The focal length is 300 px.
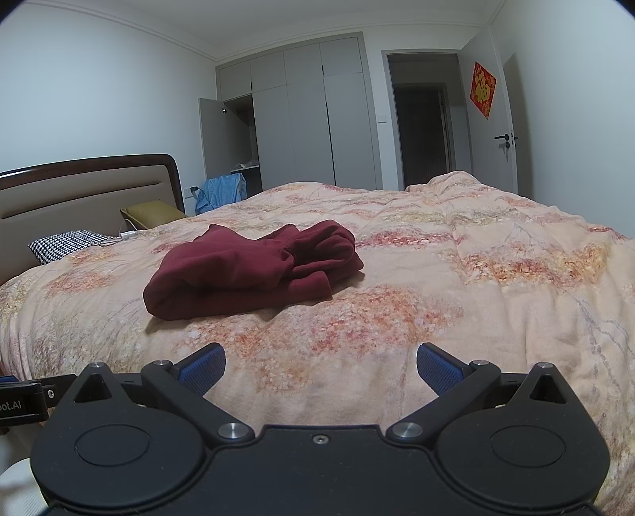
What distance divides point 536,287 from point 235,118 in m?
3.919

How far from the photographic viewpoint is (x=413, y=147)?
4.100 metres

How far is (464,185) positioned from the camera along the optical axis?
113.4 centimetres

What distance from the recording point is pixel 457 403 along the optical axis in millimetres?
65

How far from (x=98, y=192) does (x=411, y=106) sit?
13.983 ft

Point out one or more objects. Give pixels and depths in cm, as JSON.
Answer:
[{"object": "doorway", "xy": [422, 122], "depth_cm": 397.3}]

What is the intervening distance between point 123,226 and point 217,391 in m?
1.921

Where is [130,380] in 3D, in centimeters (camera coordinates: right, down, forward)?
(-6.1, 3.4, 7.6)

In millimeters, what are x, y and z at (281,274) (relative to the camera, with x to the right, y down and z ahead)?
(-43, 1, 310)

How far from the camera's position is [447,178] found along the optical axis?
145.4 centimetres

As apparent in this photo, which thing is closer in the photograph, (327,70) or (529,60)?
(529,60)

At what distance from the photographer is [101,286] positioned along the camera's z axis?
43.1 centimetres

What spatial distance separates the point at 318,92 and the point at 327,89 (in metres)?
0.107

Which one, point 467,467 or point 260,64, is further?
point 260,64

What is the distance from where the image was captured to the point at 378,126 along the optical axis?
9.043 ft

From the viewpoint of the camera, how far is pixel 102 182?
1.477 meters

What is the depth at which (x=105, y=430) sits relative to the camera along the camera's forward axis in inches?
1.79

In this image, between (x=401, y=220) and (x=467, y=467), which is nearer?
(x=467, y=467)
